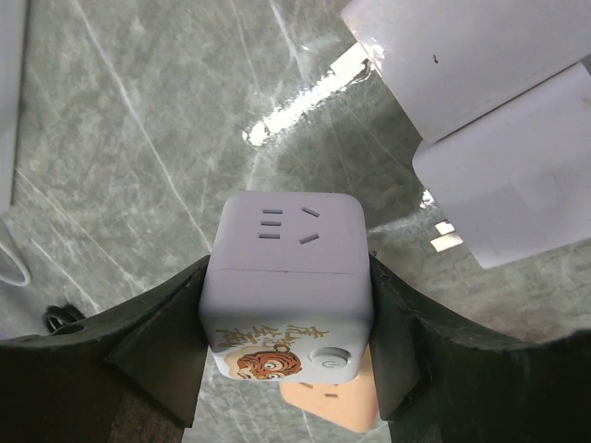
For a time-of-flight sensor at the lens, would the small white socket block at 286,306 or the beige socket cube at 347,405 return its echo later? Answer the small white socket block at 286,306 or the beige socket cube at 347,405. the beige socket cube
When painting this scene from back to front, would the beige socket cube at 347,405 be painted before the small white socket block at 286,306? yes
